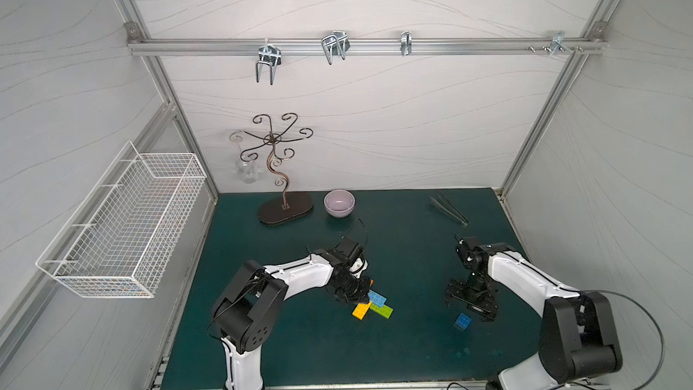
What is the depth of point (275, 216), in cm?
113.4
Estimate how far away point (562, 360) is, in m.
0.46
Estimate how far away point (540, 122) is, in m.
1.01
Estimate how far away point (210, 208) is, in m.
1.24
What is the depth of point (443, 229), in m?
1.17
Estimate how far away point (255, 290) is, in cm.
55.5
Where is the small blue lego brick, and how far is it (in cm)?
(463, 321), 88.6 cm
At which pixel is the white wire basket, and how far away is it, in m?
(153, 198), 0.777 m
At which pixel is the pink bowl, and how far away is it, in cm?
(338, 203), 115.9 cm
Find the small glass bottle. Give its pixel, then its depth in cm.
(248, 170), 99.6 cm
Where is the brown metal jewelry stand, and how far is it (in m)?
(275, 212), 1.143 m
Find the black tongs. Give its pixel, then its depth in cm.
(456, 215), 115.4 cm
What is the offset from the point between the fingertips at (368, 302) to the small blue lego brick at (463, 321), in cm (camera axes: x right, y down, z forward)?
27.5, 4.8, -2.3
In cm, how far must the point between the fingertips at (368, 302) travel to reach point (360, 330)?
8.2
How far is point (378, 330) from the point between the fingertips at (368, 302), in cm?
8.4
